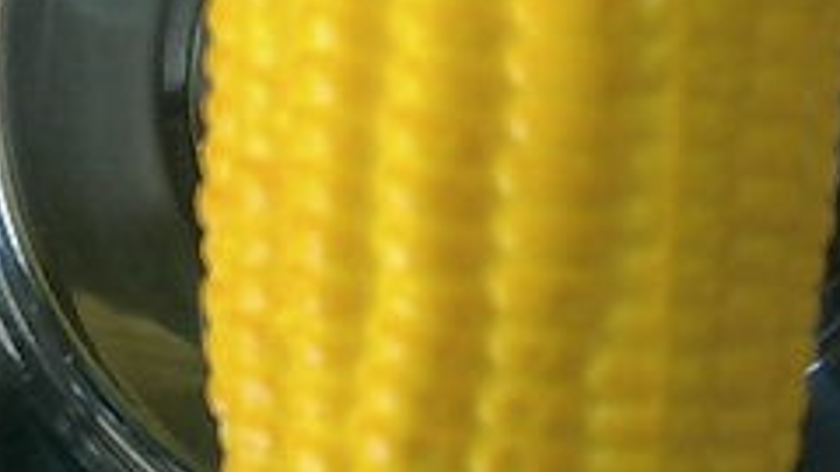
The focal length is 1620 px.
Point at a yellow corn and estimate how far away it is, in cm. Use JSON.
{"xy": [526, 194], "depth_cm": 11.2}
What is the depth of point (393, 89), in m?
0.11
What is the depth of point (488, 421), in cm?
11.6
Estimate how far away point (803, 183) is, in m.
0.12
